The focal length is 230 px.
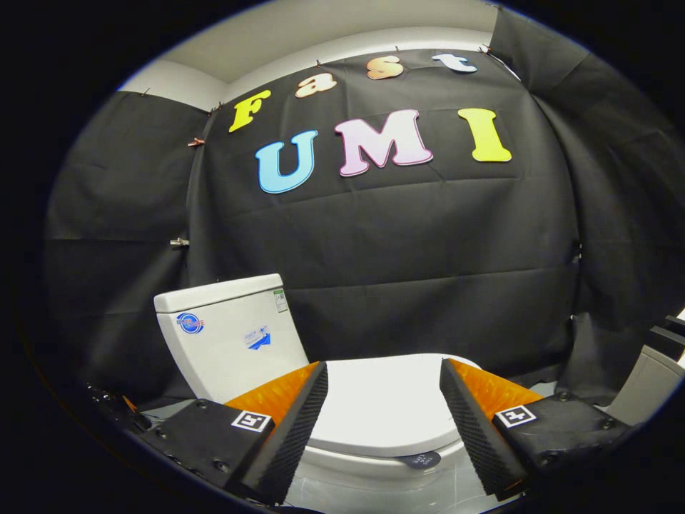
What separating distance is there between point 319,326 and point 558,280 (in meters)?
1.047

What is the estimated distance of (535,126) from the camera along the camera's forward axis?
0.574m

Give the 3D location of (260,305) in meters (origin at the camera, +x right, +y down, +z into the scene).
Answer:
(-0.220, 0.142, 0.568)

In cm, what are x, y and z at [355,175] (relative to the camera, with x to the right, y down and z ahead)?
(4.1, -36.3, 84.9)

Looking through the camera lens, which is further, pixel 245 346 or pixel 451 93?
pixel 451 93

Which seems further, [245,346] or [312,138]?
[312,138]

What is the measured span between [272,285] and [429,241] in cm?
55.7

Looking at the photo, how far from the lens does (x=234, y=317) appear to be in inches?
18.30

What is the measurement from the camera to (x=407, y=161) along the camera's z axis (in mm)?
778

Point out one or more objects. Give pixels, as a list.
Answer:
- closed toilet lid (385, 402)

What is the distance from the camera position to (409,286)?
2.694 ft

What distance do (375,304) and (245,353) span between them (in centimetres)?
54.9

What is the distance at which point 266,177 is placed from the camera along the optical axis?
0.969m

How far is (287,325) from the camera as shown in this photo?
65.4 cm

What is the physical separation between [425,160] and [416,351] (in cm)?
86.8

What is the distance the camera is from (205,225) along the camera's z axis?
1.060 metres

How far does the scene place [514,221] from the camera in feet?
2.198
